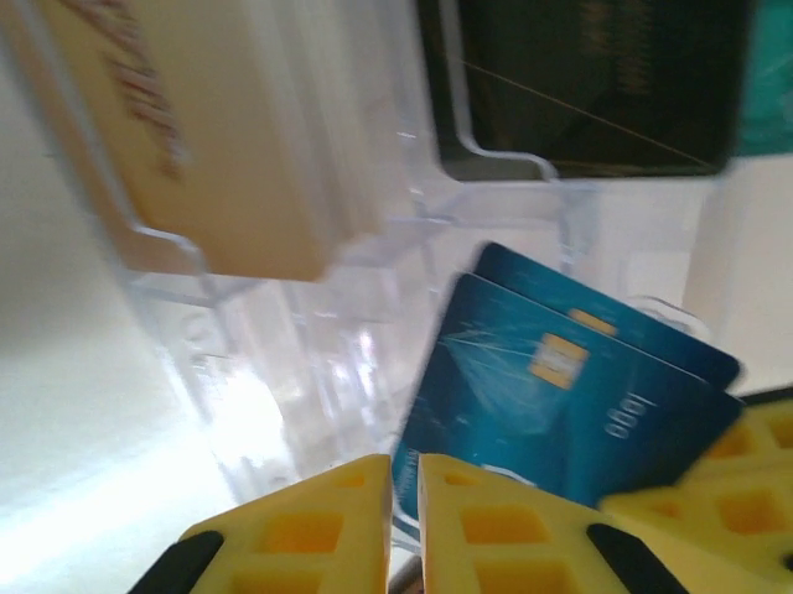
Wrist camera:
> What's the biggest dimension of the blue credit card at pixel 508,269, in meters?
0.057 meters
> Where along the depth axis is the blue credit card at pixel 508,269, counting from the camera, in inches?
4.2 inches
